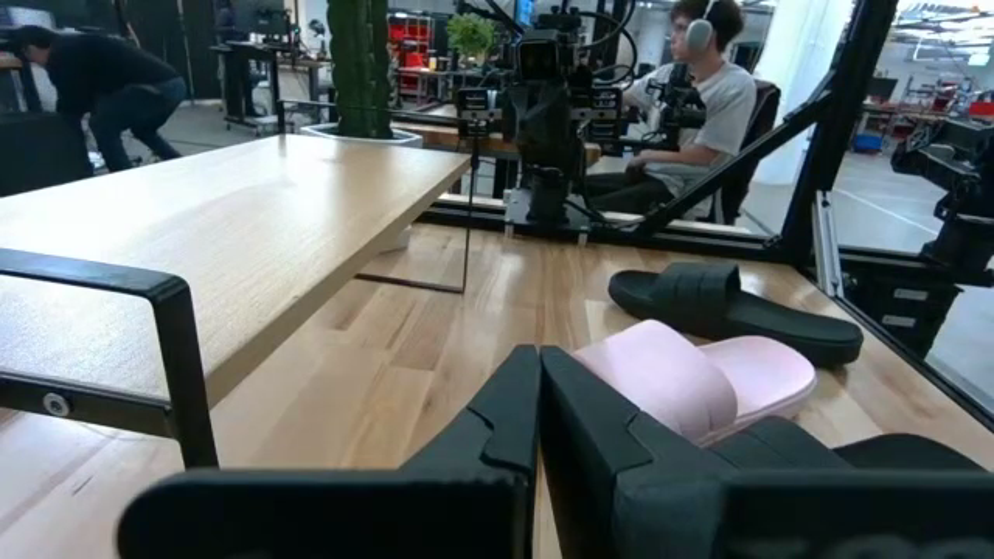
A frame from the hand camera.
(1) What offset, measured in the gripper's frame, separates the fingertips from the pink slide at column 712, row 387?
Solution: 13.1 cm right, 12.5 cm down, 19.7 cm forward
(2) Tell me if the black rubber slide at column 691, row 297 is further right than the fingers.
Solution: yes
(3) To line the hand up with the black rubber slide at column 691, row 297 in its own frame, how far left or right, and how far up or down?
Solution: 17.9 cm right, 12.8 cm down
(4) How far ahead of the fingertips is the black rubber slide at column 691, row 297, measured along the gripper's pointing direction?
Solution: 37.1 cm
